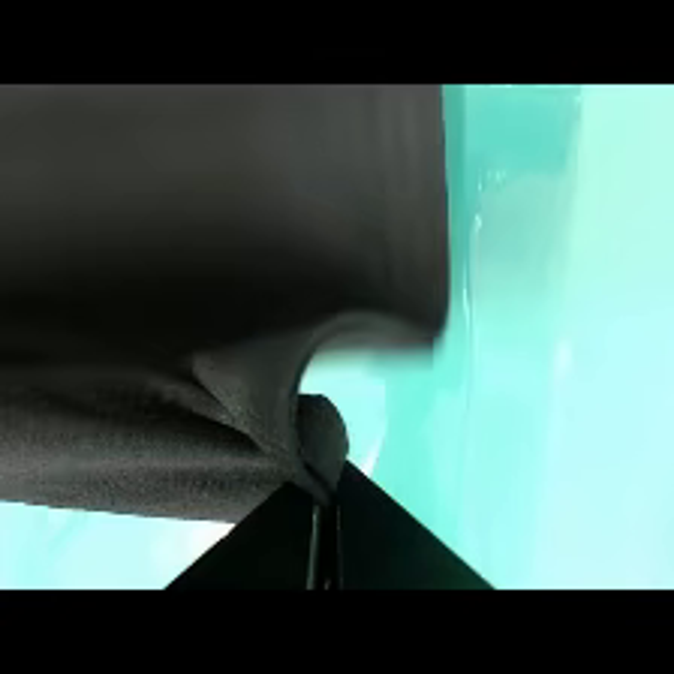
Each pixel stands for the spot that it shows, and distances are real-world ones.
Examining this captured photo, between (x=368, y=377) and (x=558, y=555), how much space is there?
116 millimetres

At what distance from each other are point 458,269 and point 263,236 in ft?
0.215

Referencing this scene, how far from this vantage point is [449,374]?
0.248 m

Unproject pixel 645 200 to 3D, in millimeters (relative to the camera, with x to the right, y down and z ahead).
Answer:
(105, -52, 206)

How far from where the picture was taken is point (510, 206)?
21.3 centimetres

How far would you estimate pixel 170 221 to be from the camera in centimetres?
23.1

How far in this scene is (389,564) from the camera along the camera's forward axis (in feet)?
0.367

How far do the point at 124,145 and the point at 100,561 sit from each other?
0.198 metres

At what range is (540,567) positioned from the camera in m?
0.293

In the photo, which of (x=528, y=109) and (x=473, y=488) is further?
(x=473, y=488)

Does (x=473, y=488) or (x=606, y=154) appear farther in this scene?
(x=473, y=488)

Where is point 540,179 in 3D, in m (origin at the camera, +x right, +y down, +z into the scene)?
(0.074, -0.059, 0.207)

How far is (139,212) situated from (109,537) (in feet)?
0.523

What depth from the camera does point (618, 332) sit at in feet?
0.755

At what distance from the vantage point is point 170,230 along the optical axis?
232 millimetres

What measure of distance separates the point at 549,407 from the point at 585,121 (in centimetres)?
10.0

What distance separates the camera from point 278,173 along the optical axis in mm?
219

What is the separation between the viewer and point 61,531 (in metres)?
0.318

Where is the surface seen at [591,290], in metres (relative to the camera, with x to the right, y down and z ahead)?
(0.097, -0.027, 0.224)

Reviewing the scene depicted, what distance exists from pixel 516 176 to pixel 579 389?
0.082m
